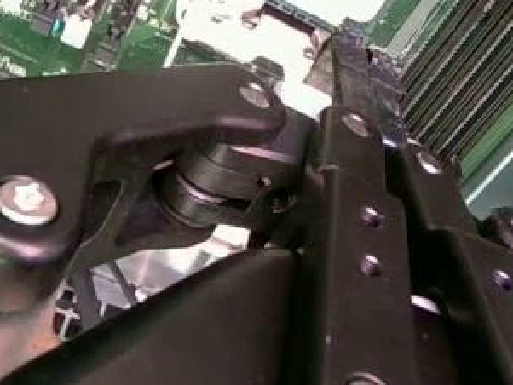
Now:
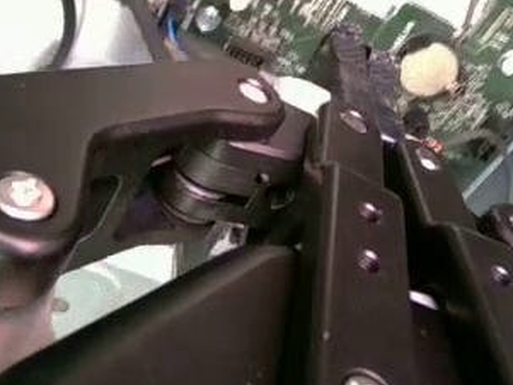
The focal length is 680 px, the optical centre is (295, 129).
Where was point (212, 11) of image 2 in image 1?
hidden
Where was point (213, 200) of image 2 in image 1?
moved
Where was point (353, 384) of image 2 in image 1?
on the gripper
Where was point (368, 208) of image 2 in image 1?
on the gripper
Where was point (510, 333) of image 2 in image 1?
on the gripper
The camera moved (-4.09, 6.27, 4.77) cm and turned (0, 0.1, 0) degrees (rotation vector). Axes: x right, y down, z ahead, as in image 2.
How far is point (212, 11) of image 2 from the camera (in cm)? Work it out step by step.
Match in image 1: hidden, so can't triangulate
Estimated depth ≈ 21.7 cm
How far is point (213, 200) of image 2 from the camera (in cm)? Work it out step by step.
Match in image 1: it moved, so can't triangulate
Estimated depth ≈ 11.0 cm
